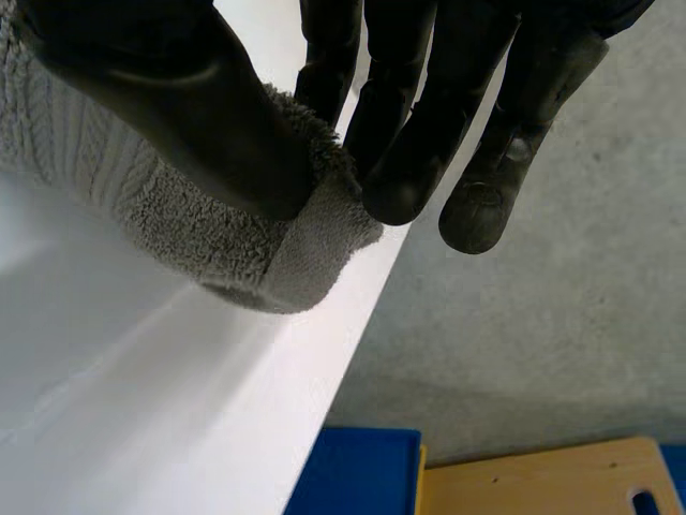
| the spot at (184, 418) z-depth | 22 centimeters |
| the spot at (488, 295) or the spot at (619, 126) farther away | the spot at (488, 295) |
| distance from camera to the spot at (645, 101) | 52 centimeters |
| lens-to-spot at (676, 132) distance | 53 centimeters |
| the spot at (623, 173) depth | 57 centimeters |
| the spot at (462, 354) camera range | 78 centimeters |
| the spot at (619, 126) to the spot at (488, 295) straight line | 31 centimeters |
